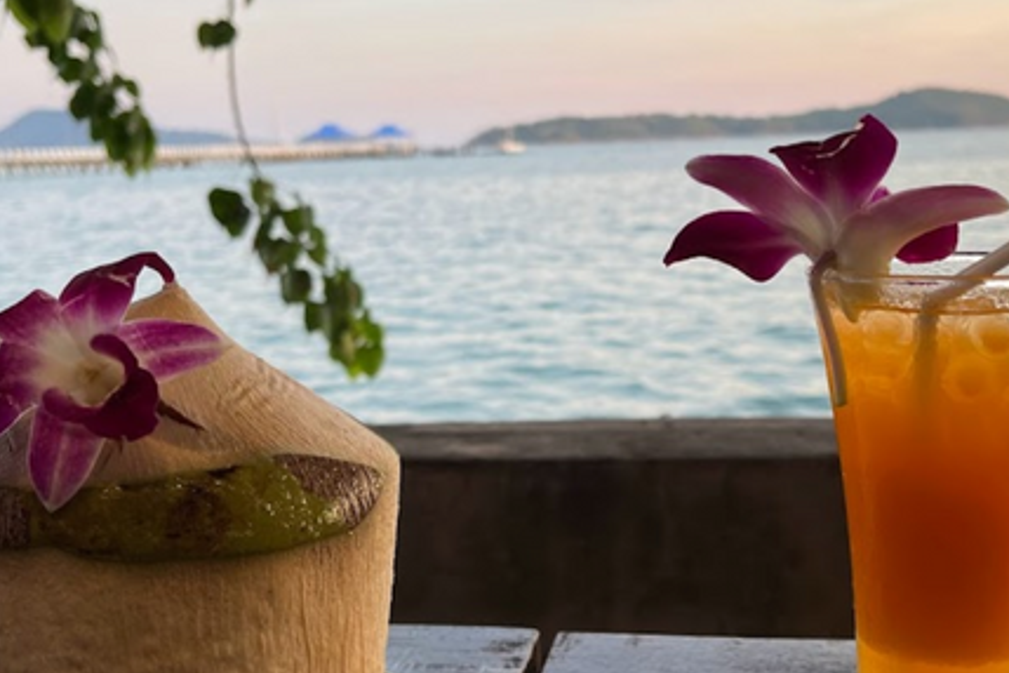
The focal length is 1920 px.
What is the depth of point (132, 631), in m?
0.496
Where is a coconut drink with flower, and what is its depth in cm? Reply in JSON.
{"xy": [149, 570], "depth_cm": 49.6}
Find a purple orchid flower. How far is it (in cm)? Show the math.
Location: (826, 208)
Edge pixels: (673, 238), (1007, 203)
Span in pixels = sqrt((1007 - 673)^2 + (238 - 203)^2) = 336 px
True span: about 8.6 cm
Depth = focal length * true span / span in pixels = 1920 * 8.6 / 336 = 49.1 cm
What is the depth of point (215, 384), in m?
0.526
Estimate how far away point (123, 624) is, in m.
0.496
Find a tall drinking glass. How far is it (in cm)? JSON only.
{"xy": [949, 561], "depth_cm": 52.0}
